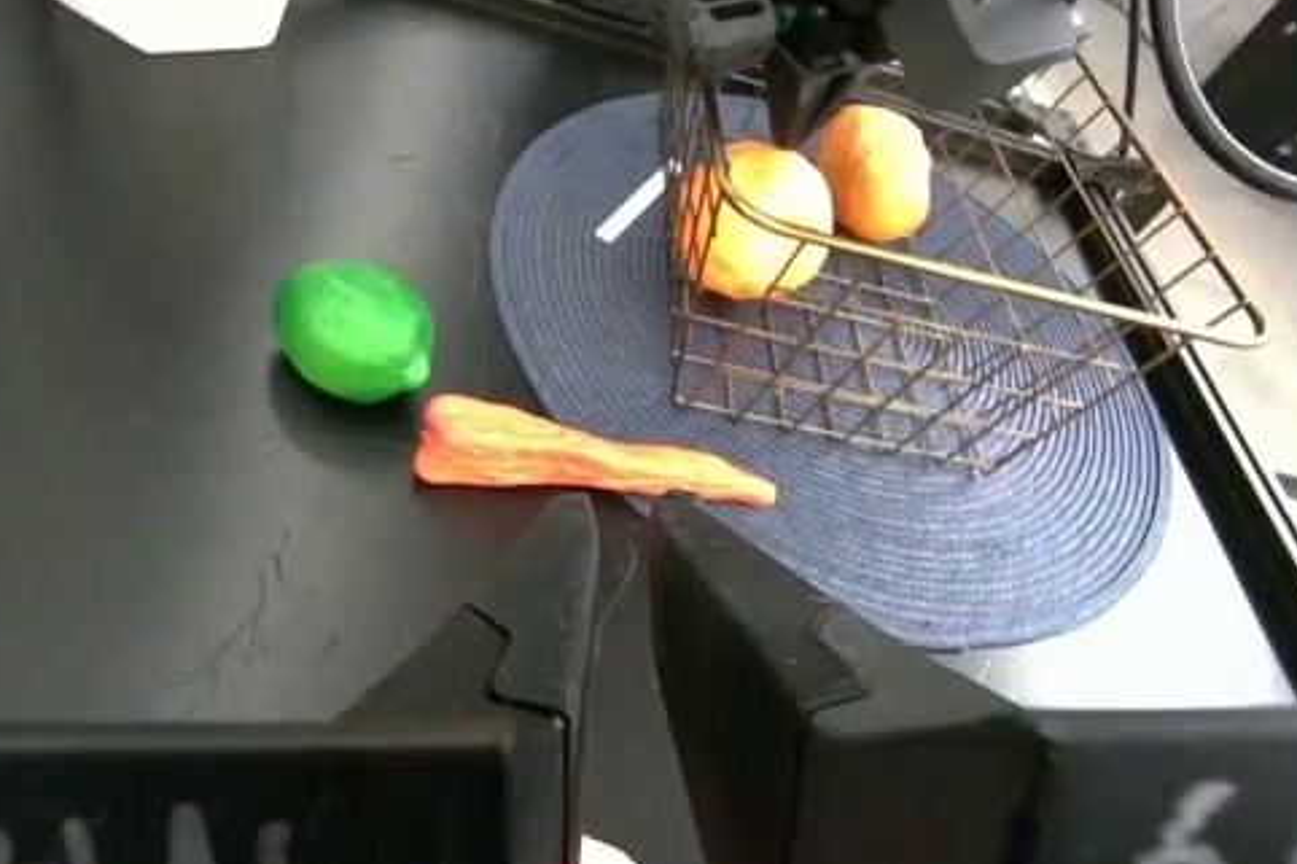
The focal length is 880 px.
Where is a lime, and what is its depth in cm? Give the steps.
Pixel: (353, 321)
Endpoints: (275, 332), (431, 332)
Apparent span = 431 - 275 = 156 px
Real span ~ 5.8 cm
Distance = focal length * real span / apparent span = 880 * 5.8 / 156 = 32.7 cm
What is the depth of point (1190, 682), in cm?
36.0
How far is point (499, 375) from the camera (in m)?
0.368
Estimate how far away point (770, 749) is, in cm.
6.5
